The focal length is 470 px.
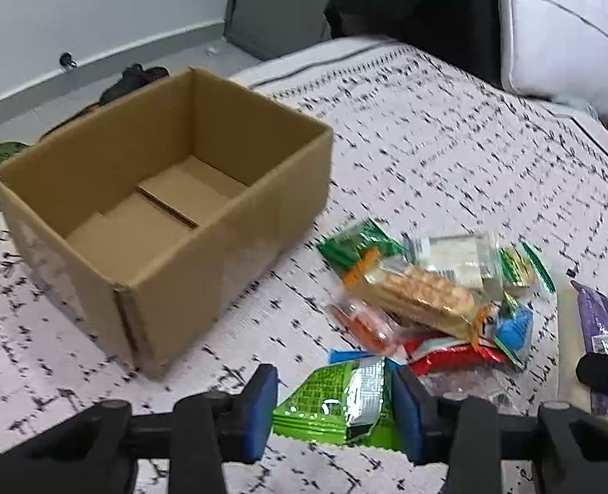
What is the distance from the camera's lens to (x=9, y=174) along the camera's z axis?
0.902 feet

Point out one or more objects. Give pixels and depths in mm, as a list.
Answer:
- green foil snack packet (341,400): 138 mm

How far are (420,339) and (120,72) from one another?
141.8cm

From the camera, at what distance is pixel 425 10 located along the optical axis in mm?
644

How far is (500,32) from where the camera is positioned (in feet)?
2.004

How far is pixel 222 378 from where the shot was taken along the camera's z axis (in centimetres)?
29.5

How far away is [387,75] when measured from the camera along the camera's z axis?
2.003 ft

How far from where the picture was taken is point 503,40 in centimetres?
60.9

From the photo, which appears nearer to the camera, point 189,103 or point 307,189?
point 307,189

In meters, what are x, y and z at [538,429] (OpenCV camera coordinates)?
(0.050, 0.039, 0.085)

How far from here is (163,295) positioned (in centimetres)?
23.9

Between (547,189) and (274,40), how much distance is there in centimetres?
127.7

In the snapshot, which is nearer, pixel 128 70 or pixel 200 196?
pixel 200 196

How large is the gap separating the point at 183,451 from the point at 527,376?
316 mm

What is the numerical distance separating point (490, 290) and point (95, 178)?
1.068ft

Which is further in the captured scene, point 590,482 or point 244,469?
point 244,469

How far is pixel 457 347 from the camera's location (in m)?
0.304

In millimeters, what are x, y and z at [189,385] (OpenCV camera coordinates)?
(-76, 89, 288)
